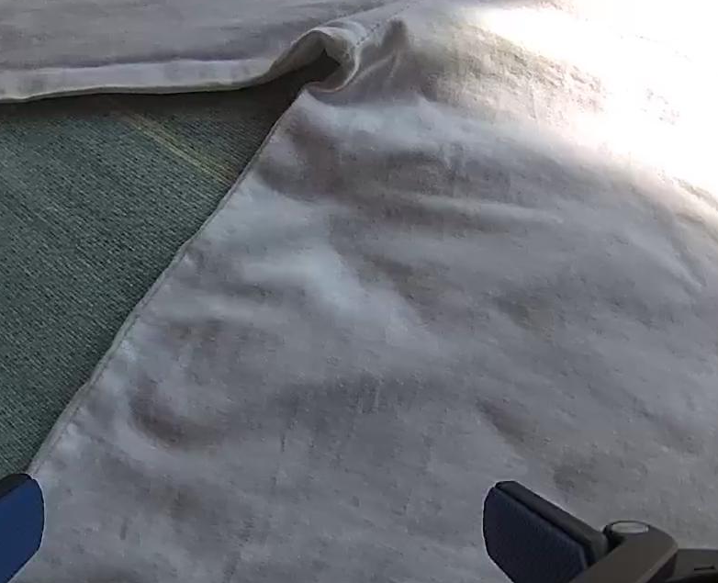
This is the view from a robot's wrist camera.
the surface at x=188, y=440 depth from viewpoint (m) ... 0.212
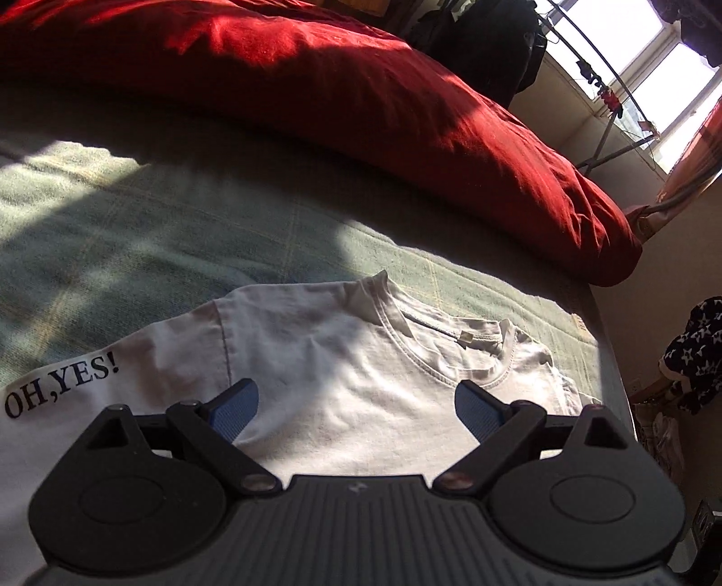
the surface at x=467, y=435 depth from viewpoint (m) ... 0.260
